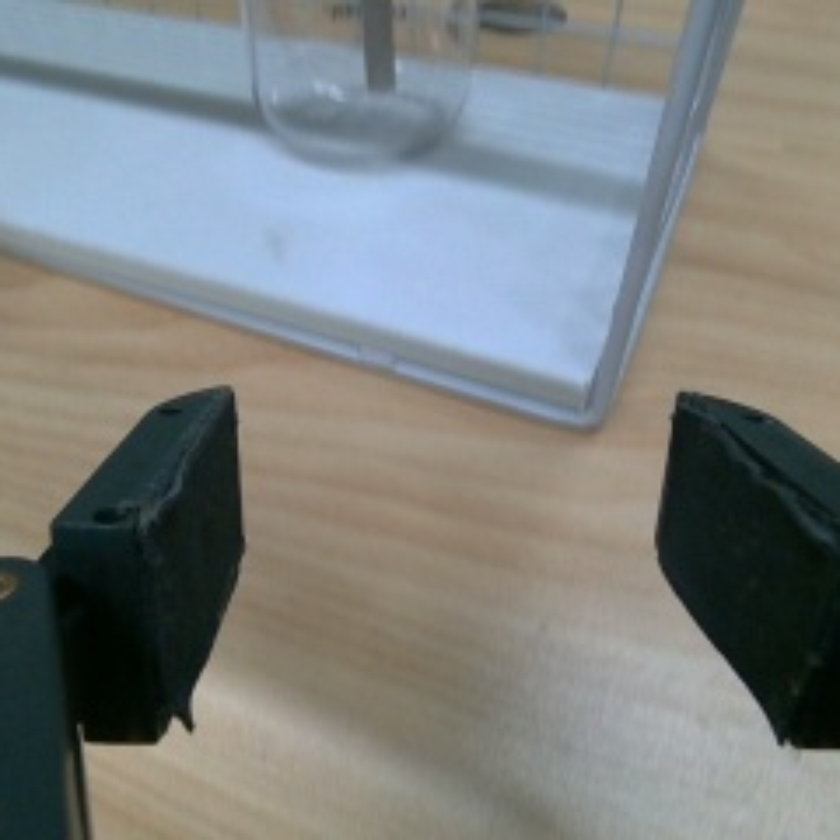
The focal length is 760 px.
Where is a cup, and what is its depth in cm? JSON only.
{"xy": [358, 61], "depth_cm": 21.5}
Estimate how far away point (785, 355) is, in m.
0.205
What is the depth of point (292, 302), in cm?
20.1
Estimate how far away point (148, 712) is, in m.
0.075
